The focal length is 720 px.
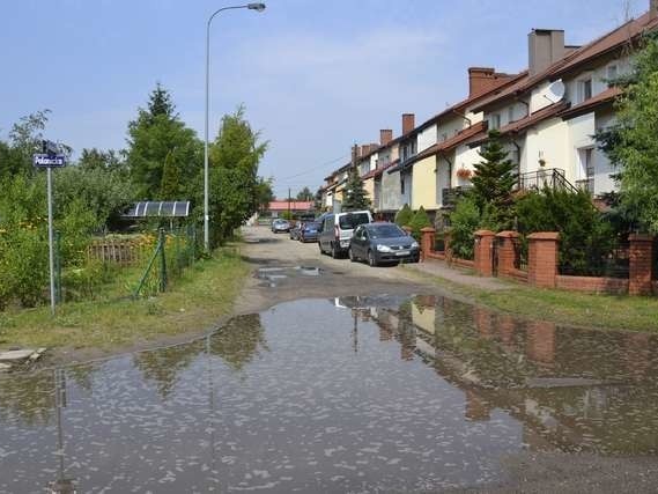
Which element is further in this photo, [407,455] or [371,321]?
[371,321]

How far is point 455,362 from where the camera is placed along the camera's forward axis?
29.9ft

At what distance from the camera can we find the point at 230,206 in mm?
31280

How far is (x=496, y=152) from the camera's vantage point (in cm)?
2704

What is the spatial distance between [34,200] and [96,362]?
36.3 ft

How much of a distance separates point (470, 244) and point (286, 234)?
178 feet

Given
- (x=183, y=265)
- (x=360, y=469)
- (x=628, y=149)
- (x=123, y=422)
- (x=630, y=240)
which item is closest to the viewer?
(x=360, y=469)

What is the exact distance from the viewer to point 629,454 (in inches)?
218

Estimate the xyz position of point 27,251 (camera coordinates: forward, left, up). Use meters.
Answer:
(13.32, 5.62, -0.09)

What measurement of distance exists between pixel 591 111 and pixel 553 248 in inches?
362

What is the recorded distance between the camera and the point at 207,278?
19.6 m

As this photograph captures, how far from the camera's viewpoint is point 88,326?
11340 mm

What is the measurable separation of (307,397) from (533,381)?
2.59m

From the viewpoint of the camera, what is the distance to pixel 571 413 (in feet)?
22.0

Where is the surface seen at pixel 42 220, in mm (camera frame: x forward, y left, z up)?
(18015, 7216, 669)

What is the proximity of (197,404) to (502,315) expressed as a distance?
794 cm

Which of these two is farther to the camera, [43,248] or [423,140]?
[423,140]

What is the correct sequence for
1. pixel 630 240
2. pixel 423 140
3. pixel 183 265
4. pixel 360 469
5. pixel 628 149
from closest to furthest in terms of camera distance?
pixel 360 469, pixel 628 149, pixel 630 240, pixel 183 265, pixel 423 140

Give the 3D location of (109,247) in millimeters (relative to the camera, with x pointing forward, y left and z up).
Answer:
(24588, 7532, 0)

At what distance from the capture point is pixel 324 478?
5.06 metres

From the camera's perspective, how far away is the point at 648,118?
12464mm

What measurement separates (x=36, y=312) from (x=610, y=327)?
31.9ft

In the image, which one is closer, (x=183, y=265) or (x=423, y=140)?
(x=183, y=265)
